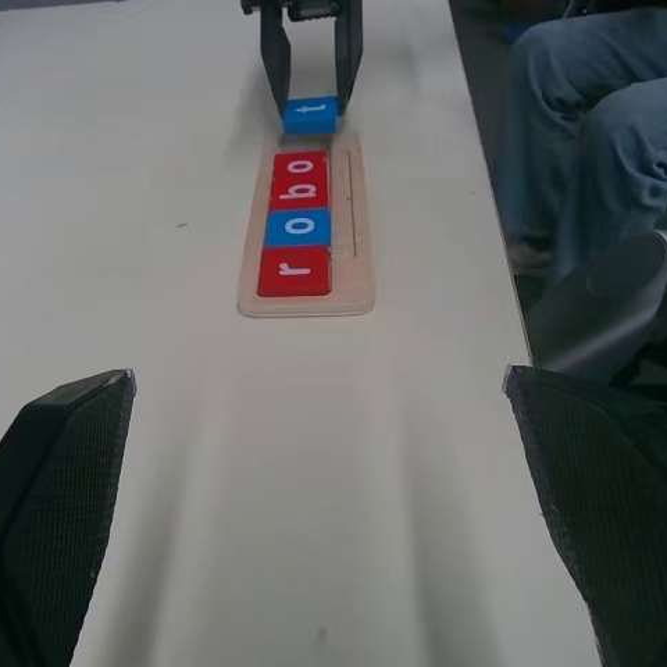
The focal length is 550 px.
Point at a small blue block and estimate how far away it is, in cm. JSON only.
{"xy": [313, 114], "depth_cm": 31.3}
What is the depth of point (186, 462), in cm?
18.3
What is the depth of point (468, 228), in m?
0.256
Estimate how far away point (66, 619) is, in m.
0.071
